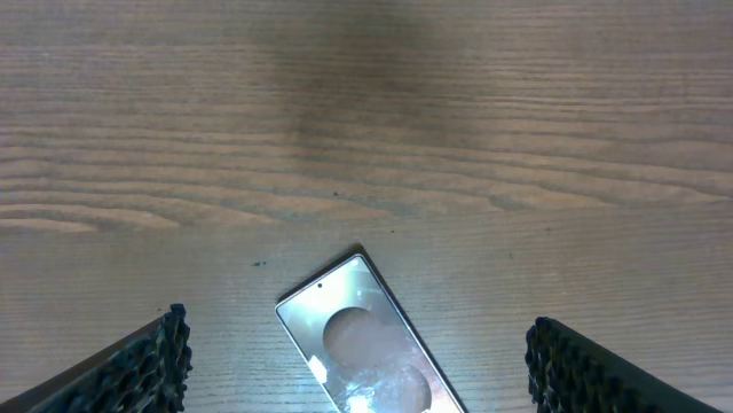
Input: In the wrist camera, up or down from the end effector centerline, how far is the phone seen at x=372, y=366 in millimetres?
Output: 156 down
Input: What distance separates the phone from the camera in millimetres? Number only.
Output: 276
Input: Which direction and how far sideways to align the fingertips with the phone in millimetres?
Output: 3 to the right
